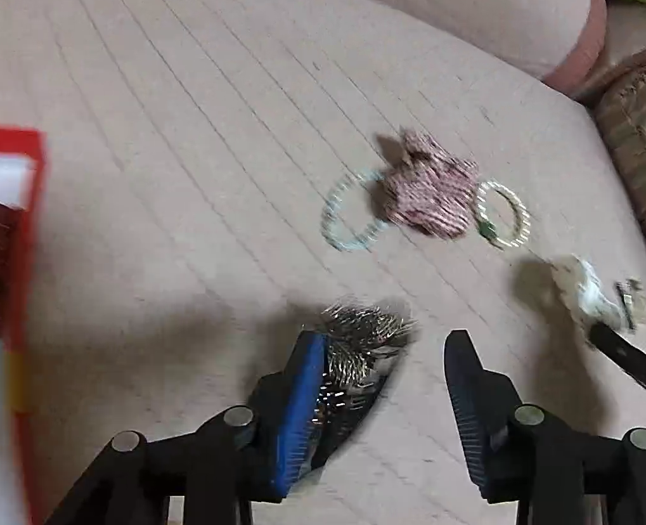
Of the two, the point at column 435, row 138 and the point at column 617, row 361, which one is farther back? The point at column 435, row 138.
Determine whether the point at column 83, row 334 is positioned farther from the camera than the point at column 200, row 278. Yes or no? No.
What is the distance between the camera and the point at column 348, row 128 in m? 0.29 metres.
